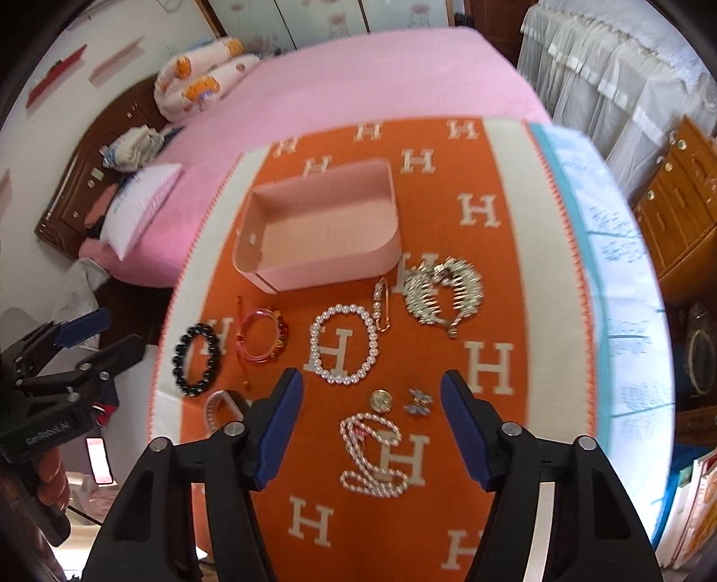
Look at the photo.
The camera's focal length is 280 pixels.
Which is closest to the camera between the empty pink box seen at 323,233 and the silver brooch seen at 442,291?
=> Between the silver brooch seen at 442,291 and the empty pink box seen at 323,233, the nearer to the camera turns out to be the silver brooch.
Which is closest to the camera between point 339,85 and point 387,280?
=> Between point 387,280 and point 339,85, the nearer to the camera turns out to be point 387,280.
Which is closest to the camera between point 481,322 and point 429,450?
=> Between point 429,450 and point 481,322, the nearer to the camera turns out to be point 429,450.
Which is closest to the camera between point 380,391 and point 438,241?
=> Between point 438,241 and point 380,391, the nearer to the camera turns out to be point 380,391.
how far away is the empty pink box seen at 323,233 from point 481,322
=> A string stretched from point 481,322 to the empty pink box seen at 323,233 would measure 215 mm.
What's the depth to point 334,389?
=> As far as I can tell, point 334,389 is 261 mm from the camera.
